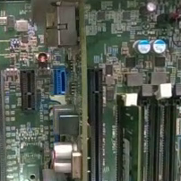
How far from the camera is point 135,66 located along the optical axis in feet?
0.753

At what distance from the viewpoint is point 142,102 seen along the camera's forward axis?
0.714 ft

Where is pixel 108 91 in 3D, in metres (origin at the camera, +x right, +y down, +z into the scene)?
(0.011, 0.001, 0.228)

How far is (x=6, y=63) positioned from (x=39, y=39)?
0.025m

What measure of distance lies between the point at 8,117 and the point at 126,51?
85mm

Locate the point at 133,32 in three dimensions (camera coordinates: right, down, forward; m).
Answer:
(0.026, -0.036, 0.228)

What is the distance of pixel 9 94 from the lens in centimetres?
21.8

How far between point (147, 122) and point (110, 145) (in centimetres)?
2.8

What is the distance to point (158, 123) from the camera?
230 millimetres

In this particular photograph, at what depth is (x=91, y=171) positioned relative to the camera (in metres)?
0.226

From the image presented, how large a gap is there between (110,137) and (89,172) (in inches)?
1.04

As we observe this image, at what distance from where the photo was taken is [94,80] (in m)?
0.216

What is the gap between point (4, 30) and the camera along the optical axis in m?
0.215

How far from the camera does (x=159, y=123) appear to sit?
0.755 feet

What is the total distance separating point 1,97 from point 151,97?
91 millimetres

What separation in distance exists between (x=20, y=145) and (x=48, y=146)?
0.060 ft

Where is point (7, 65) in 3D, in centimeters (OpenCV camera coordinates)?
(-5.2, -1.6, 21.6)

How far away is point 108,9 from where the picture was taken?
8.83 inches
